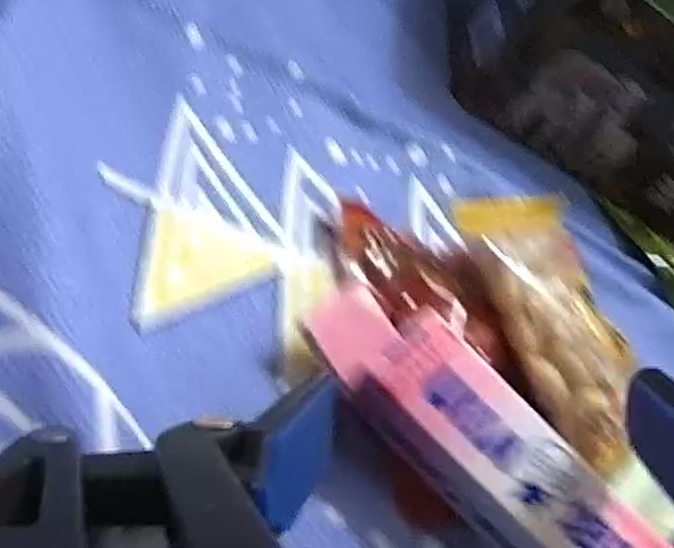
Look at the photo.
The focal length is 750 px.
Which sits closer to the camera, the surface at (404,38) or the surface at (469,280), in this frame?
The closer one is the surface at (469,280).
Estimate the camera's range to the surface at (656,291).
Estimated at 11.2 in.
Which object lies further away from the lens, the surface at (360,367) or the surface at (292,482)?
That would be the surface at (360,367).
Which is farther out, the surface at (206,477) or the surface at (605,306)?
the surface at (605,306)
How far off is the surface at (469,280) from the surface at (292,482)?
That's roughly 4.3 in.
